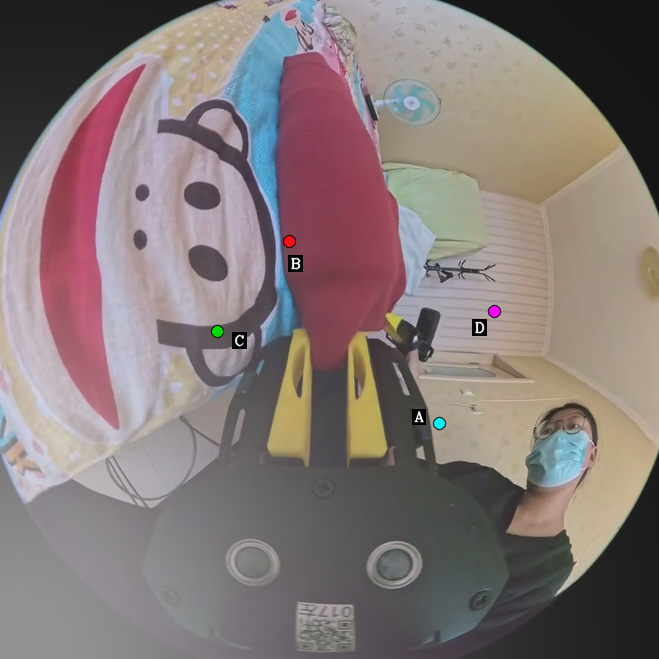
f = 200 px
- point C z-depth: 87 mm
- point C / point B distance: 73 mm
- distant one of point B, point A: Point A
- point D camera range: 1792 mm
